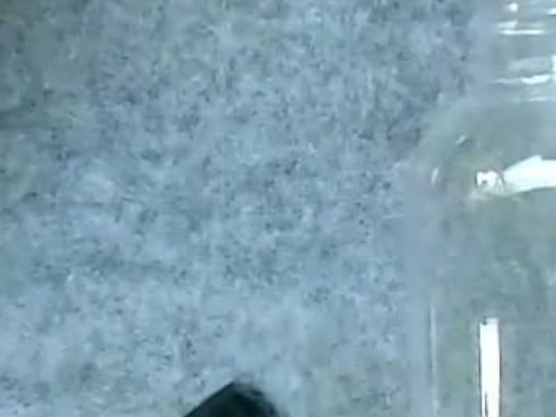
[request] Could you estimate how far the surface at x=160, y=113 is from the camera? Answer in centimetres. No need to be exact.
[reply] Its depth is about 14 cm.
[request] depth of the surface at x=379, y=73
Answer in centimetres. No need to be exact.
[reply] I'd estimate 13 cm.
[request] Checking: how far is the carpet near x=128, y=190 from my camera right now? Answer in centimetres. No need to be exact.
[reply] 15 cm from the camera.
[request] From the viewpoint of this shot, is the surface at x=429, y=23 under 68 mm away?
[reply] No
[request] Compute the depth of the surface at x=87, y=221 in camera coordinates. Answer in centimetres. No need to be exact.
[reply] About 15 cm.
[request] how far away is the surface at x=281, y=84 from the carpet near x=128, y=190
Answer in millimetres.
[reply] My estimate is 37 mm.
